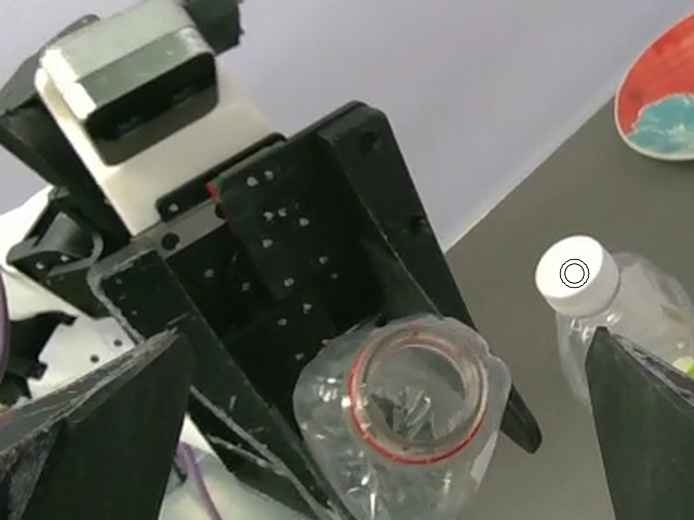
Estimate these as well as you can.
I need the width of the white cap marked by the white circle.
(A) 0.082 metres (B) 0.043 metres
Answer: B
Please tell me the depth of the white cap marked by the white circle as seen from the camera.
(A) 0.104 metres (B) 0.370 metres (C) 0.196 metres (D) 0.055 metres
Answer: B
